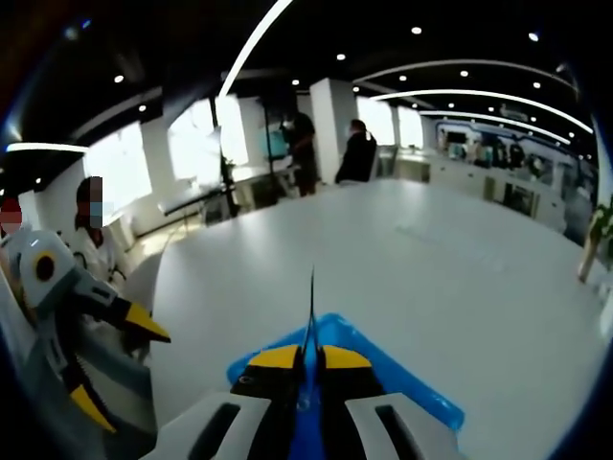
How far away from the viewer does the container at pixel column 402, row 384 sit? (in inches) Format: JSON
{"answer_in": 4.9}
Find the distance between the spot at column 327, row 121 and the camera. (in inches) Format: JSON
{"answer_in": 128.3}
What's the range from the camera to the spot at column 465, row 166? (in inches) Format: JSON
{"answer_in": 65.4}
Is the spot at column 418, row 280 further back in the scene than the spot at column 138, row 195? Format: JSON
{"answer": false}
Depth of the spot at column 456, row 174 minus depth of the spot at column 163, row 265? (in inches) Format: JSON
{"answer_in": 52.1}
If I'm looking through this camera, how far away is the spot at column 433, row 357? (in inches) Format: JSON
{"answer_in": 6.8}
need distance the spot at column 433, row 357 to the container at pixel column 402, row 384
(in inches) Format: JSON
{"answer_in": 3.2}
